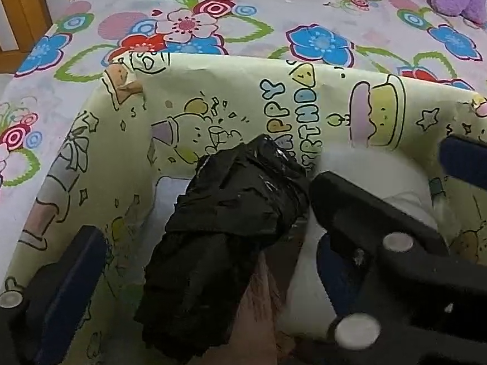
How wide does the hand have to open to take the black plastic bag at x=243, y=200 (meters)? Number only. 0.040
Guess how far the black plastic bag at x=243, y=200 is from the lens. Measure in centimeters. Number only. 13.6
